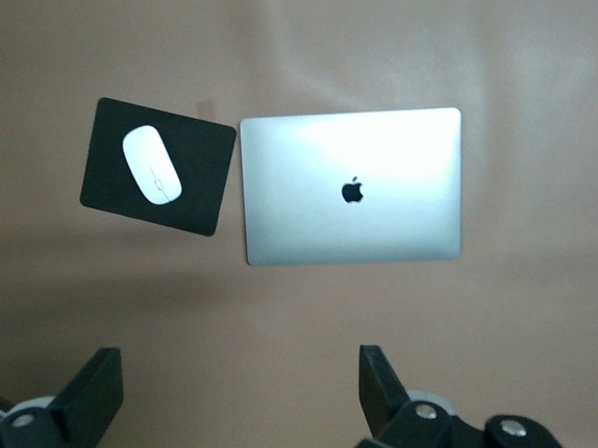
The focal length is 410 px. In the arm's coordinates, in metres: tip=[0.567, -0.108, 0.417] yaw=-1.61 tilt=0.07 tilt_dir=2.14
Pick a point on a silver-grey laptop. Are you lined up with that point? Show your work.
Silver-grey laptop: pixel (346, 187)
Spot straight below the gripper: (277, 208)
Error right in the picture ≈ 0.097 m
Error up in the picture ≈ 0.030 m
Picture right, in the arm's axes = (cos(yaw), sin(yaw)) = (cos(-1.61), sin(-1.61)) = (-0.039, -0.999)
Picture up, in the arm's axes = (-sin(yaw), cos(yaw)) = (0.999, -0.039)
Move = error right × picture right + error up × picture up = 0.097 × (-0.039, -0.999) + 0.030 × (0.999, -0.039) = (0.026, -0.098) m
New position = tip + move = (0.567, -0.108) + (0.026, -0.098) = (0.593, -0.206) m
Distance to move = √(0.026² + (-0.098)²) = 0.101 m
Lined up (within 0.02 m)? 0.101 ≥ 0.02, so no
